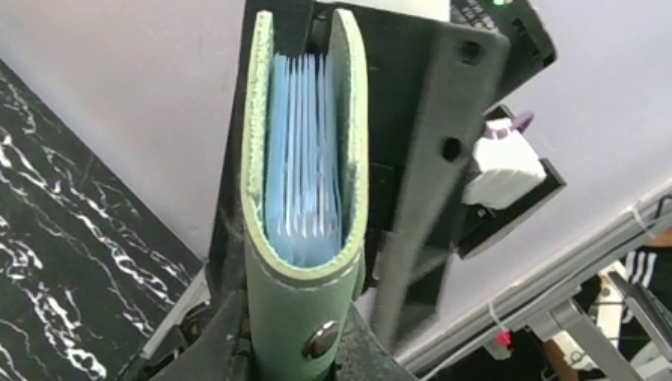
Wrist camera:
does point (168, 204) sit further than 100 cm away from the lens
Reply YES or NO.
NO.

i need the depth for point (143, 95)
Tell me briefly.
Roughly 81.9 cm from the viewpoint.

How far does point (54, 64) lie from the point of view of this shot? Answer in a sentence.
The camera is 82.0 cm from point (54, 64).

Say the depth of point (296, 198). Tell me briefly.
Estimated at 9.5 cm.

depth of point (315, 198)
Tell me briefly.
About 9.6 cm.

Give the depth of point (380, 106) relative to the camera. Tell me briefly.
Maybe 22.6 cm.

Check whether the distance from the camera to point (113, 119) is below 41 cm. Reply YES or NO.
NO.

